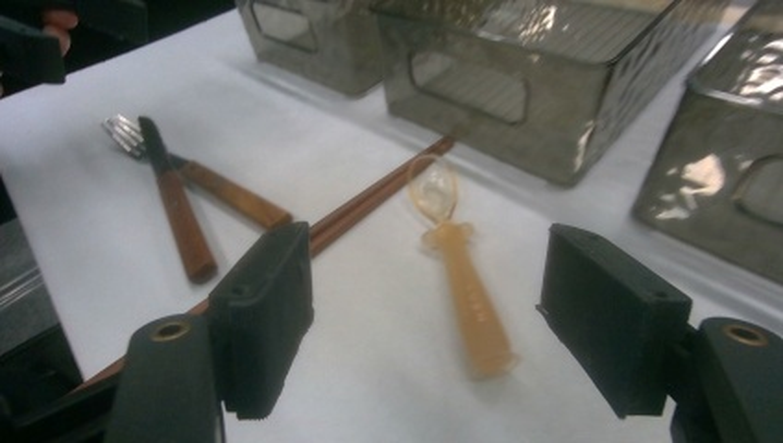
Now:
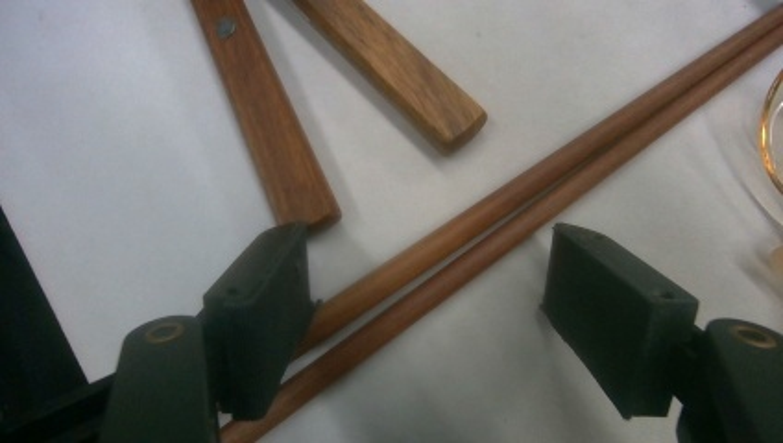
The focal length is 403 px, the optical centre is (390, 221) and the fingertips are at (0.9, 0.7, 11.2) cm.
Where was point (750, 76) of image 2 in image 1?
[416, 178]
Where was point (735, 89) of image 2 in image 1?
[410, 183]
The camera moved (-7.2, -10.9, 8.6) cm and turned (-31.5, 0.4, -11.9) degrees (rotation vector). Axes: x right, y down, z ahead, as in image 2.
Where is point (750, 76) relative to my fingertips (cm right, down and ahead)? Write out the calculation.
Match in image 1: (416, 178)
Lens distortion: small
Corrected for the turn = (416, 178) rotated by (31.5, -0.4, 11.9) degrees = (457, -78)
Parallax in x = 457 − 750 = -293 px
Pixels from centre = 457 − 390 = 67 px
Depth = (focal length × move right − pixels from centre × move ahead) / parallax = (403 × (-7.2) − 67 × 8.6) / (-293) = (-2901.6 − 576.2) / (-293) = -3477.8 / (-293) = 11.9 cm
Right of the camera = (x − centre x) × depth / focal length = (750 − 390) × 11.9 / 403 = 10.6 cm
Down from the camera = (y − centre y) × depth / focal length = (76 − 221) × 11.9 / 403 = -4.3 cm
From the fingertips = (right, down, depth) − fingertips = (10.6, -4.3, 11.9) − (0.9, 0.7, 11.2) = (9.7, -5.0, 0.7) cm
Would closing now pinch that exact spot? no
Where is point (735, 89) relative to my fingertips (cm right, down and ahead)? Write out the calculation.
Match in image 1: (410, 183)
Lens distortion: small
Corrected for the turn = (410, 183) rotated by (31.5, -0.4, 11.9) degrees = (448, -73)
Parallax in x = 448 − 735 = -287 px
Pixels from centre = 448 − 390 = 58 px
Depth = (focal length × move right − pixels from centre × move ahead) / parallax = (403 × (-7.2) − 58 × 8.6) / (-287) = (-2901.6 − 498.8) / (-287) = -3400.4 / (-287) = 11.8 cm
Right of the camera = (x − centre x) × depth / focal length = (735 − 390) × 11.8 / 403 = 10.1 cm
Down from the camera = (y − centre y) × depth / focal length = (89 − 221) × 11.8 / 403 = -3.9 cm
From the fingertips = (right, down, depth) − fingertips = (10.1, -3.9, 11.8) − (0.9, 0.7, 11.2) = (9.2, -4.6, 0.6) cm
Would closing now pinch that exact spot? no
